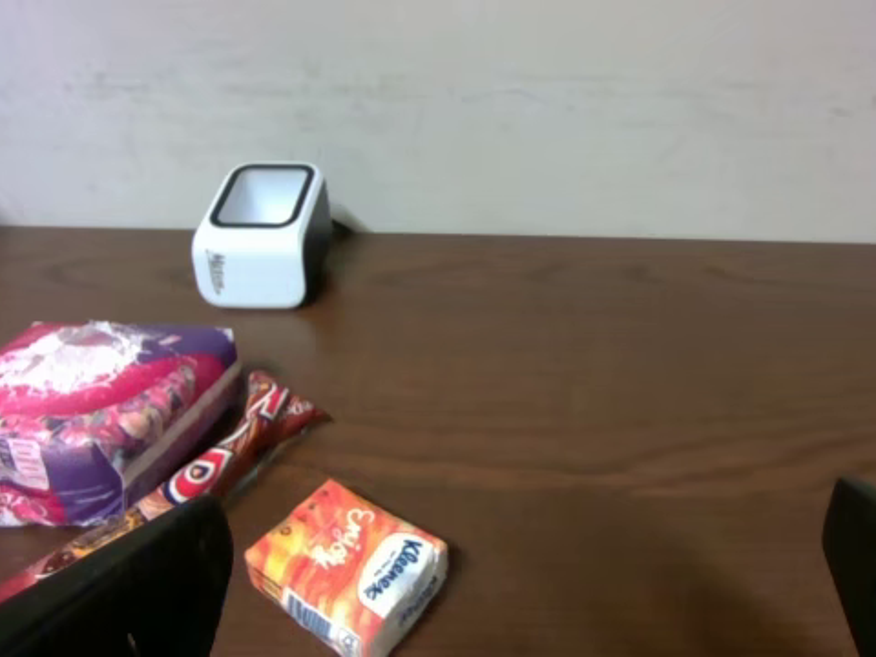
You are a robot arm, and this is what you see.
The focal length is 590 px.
How far to the side of the end effector does the purple-red packet @ column 75, row 417 lie? Roughly is fine. Answer in a sentence.
=> I'd say 20 centimetres left.
In order to align with the red snack packet @ column 278, row 413, should the arm translate left or right? Tell me briefly.
=> Confirmed: left.
What's the along-axis gap between the gripper tips and the red snack packet @ column 278, row 413? Roughly is fine. Tell me briefly.
=> Still 21 centimetres.
Would the purple-red packet @ column 75, row 417 remain out ahead of the end effector after it moves 20 centimetres forward? Reply YES or NO.
=> NO
